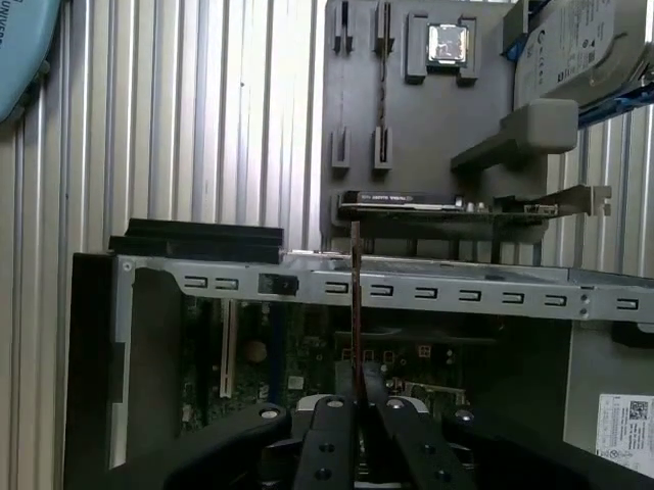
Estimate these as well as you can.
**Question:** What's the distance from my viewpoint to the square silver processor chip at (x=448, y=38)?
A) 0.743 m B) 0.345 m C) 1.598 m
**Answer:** B) 0.345 m

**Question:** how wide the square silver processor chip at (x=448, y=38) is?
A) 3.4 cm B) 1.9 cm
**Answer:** A) 3.4 cm

